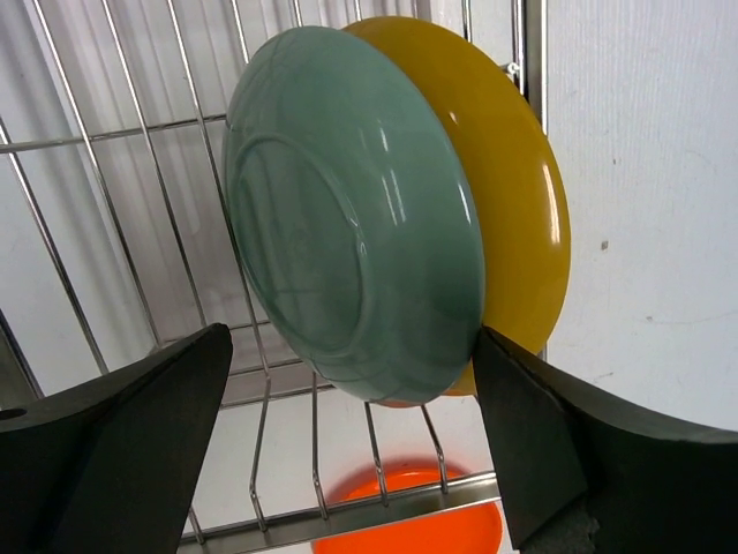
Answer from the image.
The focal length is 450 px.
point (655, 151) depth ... 28.4 centimeters.
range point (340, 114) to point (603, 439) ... 10.5 centimeters.
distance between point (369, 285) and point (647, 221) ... 25.1 centimeters.
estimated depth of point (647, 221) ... 30.1 centimeters.
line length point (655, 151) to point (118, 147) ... 32.2 centimeters.
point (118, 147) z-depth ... 24.5 centimeters.
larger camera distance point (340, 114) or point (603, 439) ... Point (340, 114).
